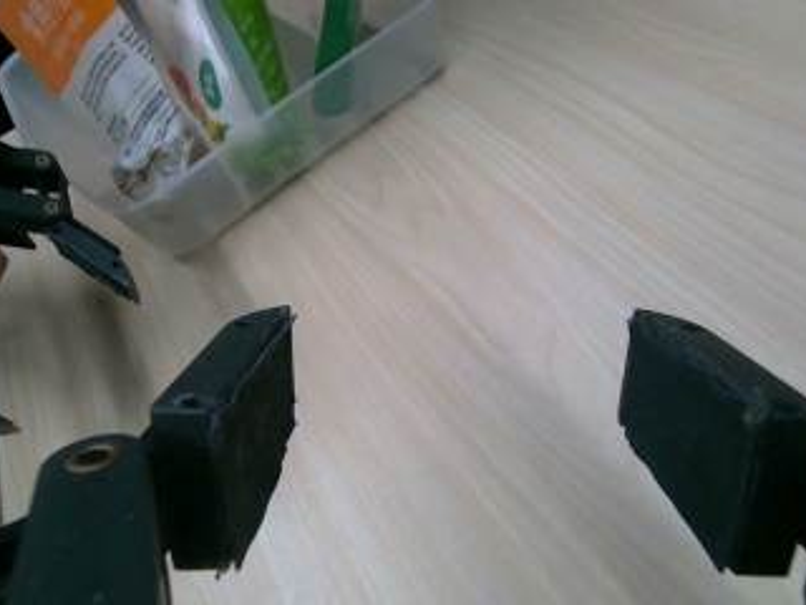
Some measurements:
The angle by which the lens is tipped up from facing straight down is 38°.
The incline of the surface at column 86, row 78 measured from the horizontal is 89°.
